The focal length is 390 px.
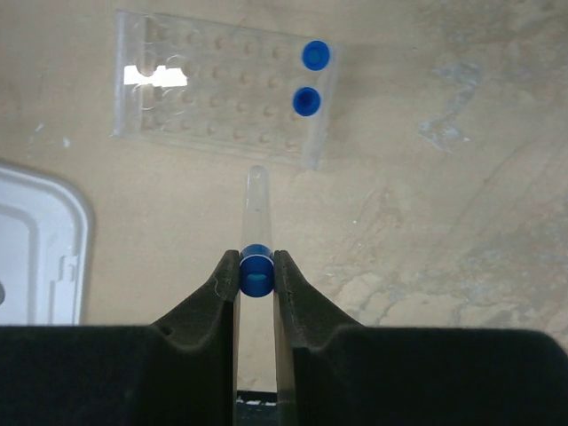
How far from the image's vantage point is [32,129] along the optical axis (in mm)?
275

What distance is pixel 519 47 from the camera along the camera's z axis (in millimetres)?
254

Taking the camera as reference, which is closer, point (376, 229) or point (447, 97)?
point (447, 97)

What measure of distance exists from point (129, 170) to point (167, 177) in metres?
0.029

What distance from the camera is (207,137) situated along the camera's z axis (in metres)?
0.276

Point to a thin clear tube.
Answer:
(255,221)

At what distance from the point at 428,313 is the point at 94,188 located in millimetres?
288

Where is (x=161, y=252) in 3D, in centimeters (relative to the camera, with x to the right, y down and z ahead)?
(-10.0, 3.2, 30.9)

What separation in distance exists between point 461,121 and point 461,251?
10.0 centimetres

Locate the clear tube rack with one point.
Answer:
[216,89]

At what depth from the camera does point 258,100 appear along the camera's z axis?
0.267 meters

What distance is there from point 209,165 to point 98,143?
8.4cm

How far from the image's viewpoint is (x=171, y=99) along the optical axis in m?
0.267

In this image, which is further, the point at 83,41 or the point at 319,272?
the point at 319,272

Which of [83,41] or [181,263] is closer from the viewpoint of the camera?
[83,41]

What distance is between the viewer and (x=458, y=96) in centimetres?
26.5

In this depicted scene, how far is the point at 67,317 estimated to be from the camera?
31.9cm

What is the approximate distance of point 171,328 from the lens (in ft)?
0.248

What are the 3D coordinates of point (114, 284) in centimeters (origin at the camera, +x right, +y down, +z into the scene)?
(-14.5, 6.1, 32.1)
